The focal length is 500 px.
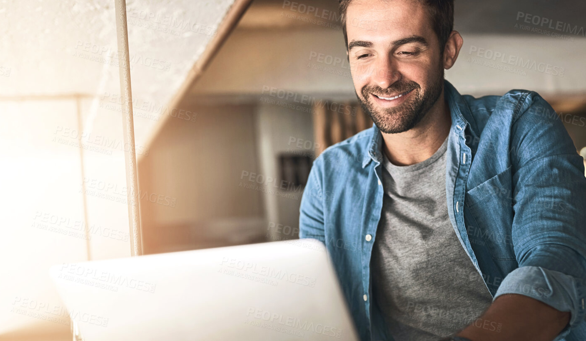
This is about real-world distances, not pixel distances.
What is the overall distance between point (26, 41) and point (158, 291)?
171 centimetres

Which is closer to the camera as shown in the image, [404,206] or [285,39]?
[404,206]

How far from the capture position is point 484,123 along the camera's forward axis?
4.73 ft

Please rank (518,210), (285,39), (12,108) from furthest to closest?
(285,39) → (12,108) → (518,210)

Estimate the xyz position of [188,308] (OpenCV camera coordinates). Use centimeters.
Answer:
(-14, 18, 67)

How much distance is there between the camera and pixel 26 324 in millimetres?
2312

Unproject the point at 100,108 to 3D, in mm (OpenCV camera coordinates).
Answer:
(-1311, -424, 3464)

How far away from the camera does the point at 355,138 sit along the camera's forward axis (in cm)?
173

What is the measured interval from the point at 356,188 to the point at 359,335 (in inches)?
17.7

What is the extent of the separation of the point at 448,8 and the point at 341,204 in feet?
2.30

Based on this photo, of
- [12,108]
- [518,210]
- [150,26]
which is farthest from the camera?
[12,108]

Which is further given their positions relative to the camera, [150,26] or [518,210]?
[150,26]

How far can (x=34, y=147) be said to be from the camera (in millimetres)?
2172

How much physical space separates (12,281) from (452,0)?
2194 mm

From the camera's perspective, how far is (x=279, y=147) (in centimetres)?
545

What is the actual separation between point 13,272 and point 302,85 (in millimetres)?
3224

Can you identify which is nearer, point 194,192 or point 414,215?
point 414,215

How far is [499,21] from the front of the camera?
4.29 meters

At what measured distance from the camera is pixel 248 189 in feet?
18.1

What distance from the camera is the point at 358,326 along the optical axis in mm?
1477

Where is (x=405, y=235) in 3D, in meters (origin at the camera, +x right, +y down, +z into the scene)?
(0.32, 0.19, 1.42)

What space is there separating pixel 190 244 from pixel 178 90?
8.02ft

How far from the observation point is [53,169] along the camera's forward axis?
2.03 meters
